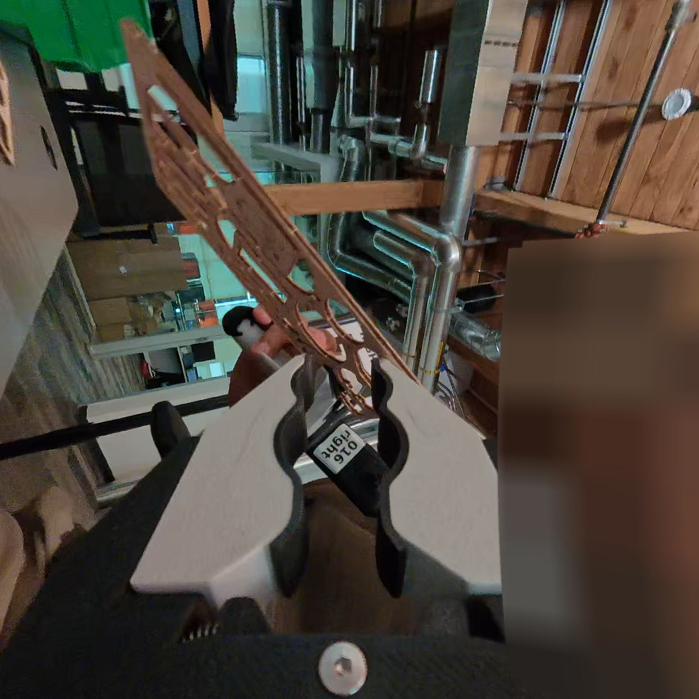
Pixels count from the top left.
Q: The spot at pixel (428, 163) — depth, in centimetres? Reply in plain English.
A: From the lens, the spot at pixel (428, 163) is about 324.7 centimetres away.
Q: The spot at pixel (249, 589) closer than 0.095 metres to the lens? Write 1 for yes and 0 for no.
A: 1
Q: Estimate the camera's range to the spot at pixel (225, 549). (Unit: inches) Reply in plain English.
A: Along the camera's viewing axis, the spot at pixel (225, 549) is 2.6 inches out.
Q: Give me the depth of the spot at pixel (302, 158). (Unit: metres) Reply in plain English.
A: The camera is separated from the spot at pixel (302, 158) by 4.640 metres.
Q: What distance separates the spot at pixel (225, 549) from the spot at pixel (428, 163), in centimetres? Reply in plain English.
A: From the spot at pixel (225, 549) to the spot at pixel (428, 163) it is 353.8 centimetres.
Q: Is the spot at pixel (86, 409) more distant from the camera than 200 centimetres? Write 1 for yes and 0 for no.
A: 1
